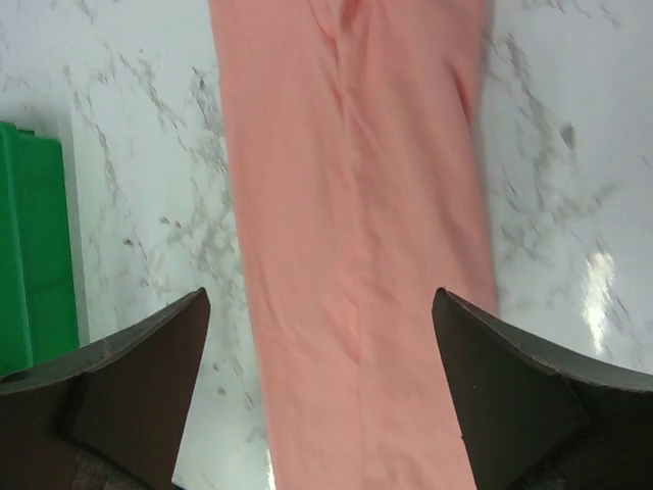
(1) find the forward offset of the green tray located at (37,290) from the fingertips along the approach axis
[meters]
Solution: About 0.176 m, forward only.
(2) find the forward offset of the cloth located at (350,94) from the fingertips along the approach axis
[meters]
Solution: About 0.197 m, forward only.
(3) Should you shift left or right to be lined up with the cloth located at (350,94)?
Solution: Right.
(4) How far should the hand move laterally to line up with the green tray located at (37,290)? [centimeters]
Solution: Maybe 32.7 cm left.
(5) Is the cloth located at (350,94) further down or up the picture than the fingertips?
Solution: In the picture, the cloth located at (350,94) appears further up.
